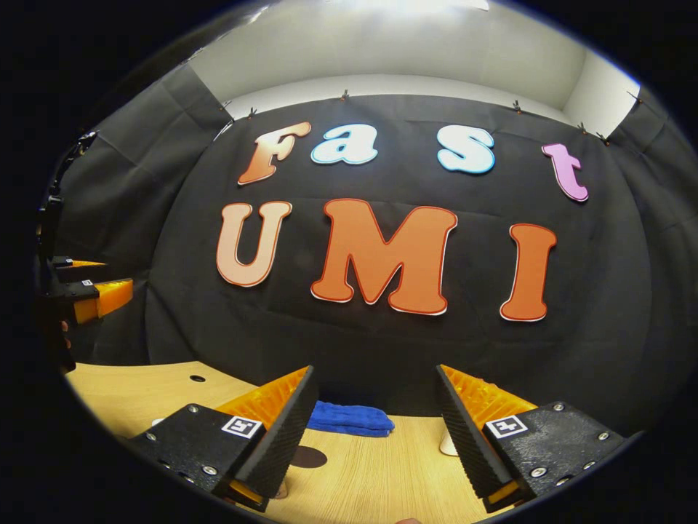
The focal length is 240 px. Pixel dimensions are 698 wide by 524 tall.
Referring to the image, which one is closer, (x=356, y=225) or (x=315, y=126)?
(x=356, y=225)

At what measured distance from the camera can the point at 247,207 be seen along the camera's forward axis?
664mm

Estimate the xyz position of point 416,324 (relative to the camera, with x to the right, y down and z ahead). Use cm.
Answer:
(15.2, 16.0, 49.2)

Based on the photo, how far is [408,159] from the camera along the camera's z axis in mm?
626

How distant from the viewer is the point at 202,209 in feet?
2.274

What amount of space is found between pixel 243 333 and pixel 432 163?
2.591 ft

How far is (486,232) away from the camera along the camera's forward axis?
49.9 cm

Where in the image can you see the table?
[373, 473]

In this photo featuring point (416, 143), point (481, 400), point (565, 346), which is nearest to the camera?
point (481, 400)

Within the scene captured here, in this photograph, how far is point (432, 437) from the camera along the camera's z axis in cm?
37.6

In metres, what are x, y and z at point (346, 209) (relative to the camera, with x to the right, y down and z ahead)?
(-0.008, -0.154, 0.585)

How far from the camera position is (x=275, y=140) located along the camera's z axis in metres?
0.777

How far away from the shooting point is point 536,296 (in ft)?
1.400

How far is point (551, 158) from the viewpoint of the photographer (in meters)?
0.531

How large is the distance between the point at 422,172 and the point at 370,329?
0.500 m

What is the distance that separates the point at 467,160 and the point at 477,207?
0.697 feet

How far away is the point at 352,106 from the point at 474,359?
1.133m

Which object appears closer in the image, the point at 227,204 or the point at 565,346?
the point at 565,346

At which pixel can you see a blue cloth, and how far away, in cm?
(347, 420), 41.9 cm
